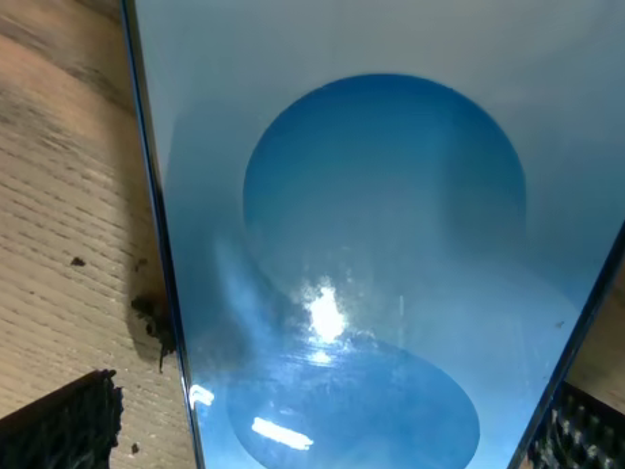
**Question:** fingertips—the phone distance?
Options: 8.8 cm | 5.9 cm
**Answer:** 5.9 cm

